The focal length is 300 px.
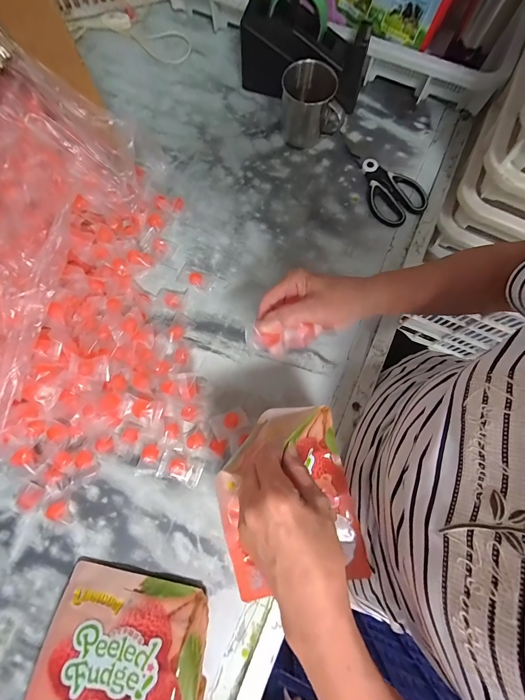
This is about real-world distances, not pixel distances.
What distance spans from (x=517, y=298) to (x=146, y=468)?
452mm

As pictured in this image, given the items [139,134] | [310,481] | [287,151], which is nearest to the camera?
[310,481]

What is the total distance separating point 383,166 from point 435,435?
455mm

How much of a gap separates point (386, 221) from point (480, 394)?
347 millimetres

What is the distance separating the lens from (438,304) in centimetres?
34.4

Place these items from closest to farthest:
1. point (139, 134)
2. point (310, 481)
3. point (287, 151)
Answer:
point (310, 481), point (139, 134), point (287, 151)

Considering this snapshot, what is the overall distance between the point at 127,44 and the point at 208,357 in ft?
2.02

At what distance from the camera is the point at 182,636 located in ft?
1.08

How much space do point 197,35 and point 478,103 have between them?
0.52 metres

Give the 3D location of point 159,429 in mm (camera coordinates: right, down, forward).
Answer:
(-132, 102, 388)

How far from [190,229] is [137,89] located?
30.5cm

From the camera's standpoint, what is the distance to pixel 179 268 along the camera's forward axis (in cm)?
46.5

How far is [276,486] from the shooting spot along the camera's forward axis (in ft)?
0.75

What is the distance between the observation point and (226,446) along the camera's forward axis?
0.39 m

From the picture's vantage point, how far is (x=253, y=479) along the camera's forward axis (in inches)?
9.76

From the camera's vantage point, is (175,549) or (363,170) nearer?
(175,549)

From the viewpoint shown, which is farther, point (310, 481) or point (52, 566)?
point (52, 566)

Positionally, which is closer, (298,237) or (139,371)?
(139,371)

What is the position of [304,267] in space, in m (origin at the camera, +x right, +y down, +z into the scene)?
(0.065, -0.127, 0.469)

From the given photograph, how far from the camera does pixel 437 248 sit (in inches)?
23.14

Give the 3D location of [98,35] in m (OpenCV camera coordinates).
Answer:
(-0.303, -0.580, 0.562)

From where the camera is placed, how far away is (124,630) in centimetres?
32.8

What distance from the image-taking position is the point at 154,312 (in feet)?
1.45
